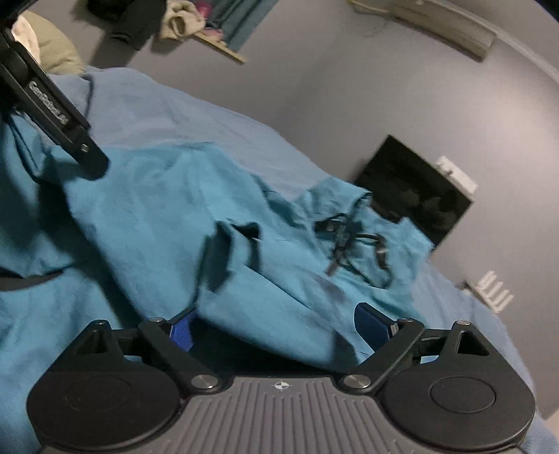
The distance between the lens and the point at column 324, row 126 is 2.14 m.
The point at column 382, row 75 appears at a camera distance of 1.84 m.
The depth of the point at column 436, row 246 is 1.56 m.
Looking at the point at column 149, row 63 and the point at column 373, row 225, what sits nearer the lens is the point at column 373, row 225.
